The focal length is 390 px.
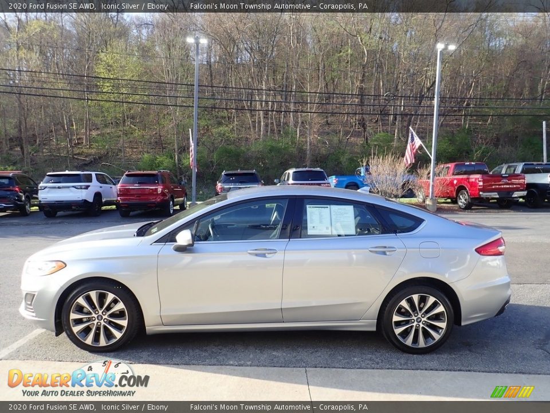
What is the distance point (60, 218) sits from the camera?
1561 centimetres

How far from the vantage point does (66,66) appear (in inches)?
1398

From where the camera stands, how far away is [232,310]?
12.1 ft

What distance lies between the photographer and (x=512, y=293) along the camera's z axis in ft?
18.3

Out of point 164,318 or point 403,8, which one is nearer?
point 164,318

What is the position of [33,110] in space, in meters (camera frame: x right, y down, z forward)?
(-20.69, -8.22, 33.31)

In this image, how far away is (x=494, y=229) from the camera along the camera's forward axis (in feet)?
13.9

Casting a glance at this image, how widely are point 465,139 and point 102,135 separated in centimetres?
3274

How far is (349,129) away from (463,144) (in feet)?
33.6

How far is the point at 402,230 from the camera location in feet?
12.7

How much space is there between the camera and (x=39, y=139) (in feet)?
117

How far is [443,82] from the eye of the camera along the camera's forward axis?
37000mm

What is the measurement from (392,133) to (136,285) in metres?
36.2

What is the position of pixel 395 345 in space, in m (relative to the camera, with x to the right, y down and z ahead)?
(1.17, 1.35, 3.78)

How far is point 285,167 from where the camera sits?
32.4 metres

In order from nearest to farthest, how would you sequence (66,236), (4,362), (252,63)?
(4,362) < (66,236) < (252,63)

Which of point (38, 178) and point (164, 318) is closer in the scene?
point (164, 318)

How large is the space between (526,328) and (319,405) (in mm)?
2890

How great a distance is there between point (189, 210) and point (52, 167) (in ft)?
114

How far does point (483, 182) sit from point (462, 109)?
24.1 m

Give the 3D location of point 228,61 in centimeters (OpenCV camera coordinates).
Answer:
(-427, -1322, 3553)

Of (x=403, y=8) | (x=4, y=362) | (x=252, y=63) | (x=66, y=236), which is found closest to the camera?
(x=4, y=362)

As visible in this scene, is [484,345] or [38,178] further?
[38,178]
